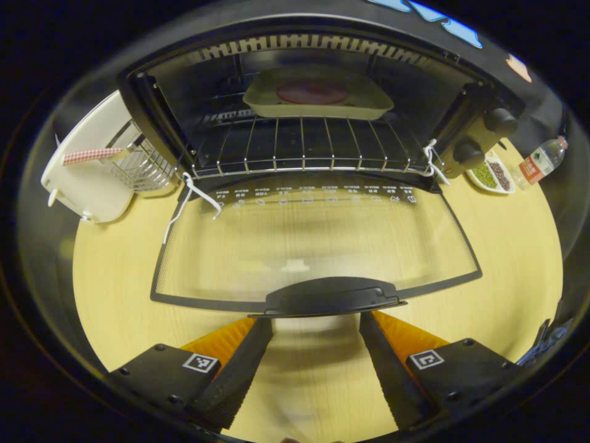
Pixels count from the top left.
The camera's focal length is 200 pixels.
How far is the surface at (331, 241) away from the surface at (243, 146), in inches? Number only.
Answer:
6.0
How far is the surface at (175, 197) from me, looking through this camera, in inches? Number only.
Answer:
8.5
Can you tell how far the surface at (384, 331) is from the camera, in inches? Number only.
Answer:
3.8
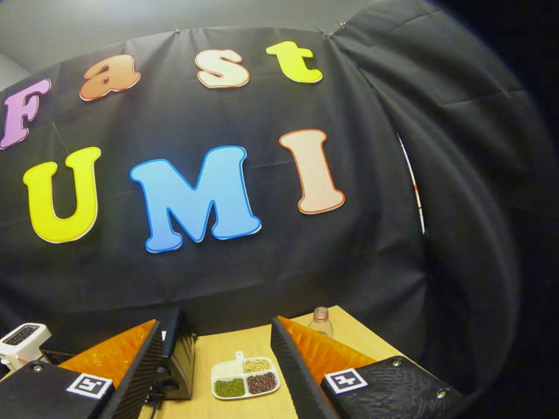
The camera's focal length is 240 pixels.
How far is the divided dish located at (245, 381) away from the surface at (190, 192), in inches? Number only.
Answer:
22.5
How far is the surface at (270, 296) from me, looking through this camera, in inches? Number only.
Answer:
27.0
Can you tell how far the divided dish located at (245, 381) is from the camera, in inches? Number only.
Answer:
15.8
